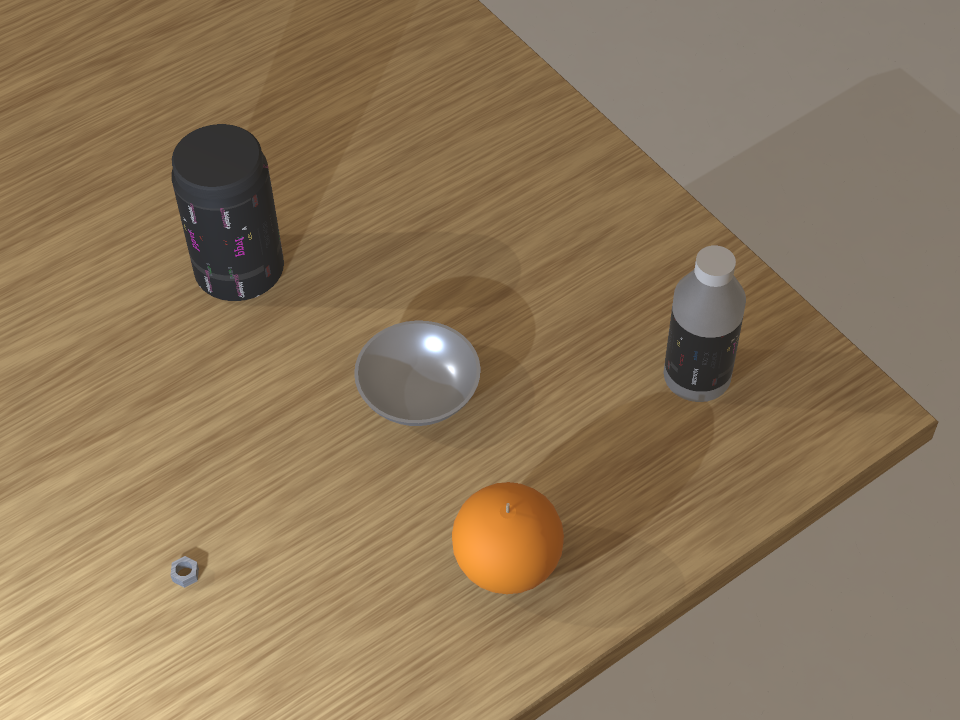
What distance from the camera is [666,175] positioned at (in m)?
1.520

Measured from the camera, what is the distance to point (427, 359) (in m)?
1.394

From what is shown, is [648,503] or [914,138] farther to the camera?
[914,138]

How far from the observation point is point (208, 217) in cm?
134.5

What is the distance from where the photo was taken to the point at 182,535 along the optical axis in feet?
4.281

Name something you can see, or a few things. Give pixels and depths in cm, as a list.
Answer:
- nut (181, 565): 128.3 cm
- bowl (417, 372): 138.9 cm

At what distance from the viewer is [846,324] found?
2.218m

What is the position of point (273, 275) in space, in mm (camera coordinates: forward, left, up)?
(1433, 177, 72)

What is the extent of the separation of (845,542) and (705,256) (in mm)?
855

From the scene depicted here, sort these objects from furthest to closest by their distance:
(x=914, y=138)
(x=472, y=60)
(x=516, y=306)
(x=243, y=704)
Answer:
(x=914, y=138) > (x=472, y=60) > (x=516, y=306) > (x=243, y=704)

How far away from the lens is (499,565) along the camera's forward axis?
3.996 feet

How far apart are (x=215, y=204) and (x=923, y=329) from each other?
3.899 feet

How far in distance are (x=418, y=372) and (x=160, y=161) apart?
13.51 inches

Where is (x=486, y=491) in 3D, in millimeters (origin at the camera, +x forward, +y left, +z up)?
(1243, -5, -98)

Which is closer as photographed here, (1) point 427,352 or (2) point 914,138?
(1) point 427,352

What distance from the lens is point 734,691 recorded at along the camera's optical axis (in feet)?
6.274

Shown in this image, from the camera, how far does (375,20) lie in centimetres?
164.3

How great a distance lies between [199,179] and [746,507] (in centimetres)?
50.4
